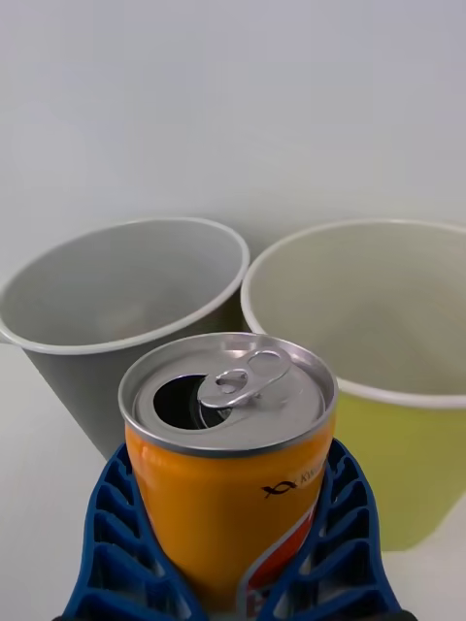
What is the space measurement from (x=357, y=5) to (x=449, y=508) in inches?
14.65

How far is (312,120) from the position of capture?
1.015 ft

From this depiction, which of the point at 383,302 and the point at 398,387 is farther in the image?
the point at 398,387

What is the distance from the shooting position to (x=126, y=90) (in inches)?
13.66

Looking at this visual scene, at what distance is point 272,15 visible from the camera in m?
0.276

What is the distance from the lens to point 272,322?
29.3 centimetres

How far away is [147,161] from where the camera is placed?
378mm

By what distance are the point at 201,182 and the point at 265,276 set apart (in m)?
0.138

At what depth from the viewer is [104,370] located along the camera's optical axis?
0.845 ft

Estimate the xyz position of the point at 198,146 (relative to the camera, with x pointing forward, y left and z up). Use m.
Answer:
(0.351, 0.028, 0.155)

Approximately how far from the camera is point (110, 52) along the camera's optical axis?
33.3 centimetres

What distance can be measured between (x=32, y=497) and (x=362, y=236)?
421 mm

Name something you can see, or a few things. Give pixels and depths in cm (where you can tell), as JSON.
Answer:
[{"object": "gray bin", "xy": [113, 320], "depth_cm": 40.0}, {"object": "can", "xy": [228, 456]}, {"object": "light green bin", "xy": [387, 377], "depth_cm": 38.6}]

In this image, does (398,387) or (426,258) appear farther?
(398,387)

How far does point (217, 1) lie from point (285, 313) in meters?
0.244

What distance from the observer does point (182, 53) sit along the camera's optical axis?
311 millimetres

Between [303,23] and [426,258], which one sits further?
[426,258]

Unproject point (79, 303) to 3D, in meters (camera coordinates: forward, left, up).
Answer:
(0.378, 0.149, 0.010)
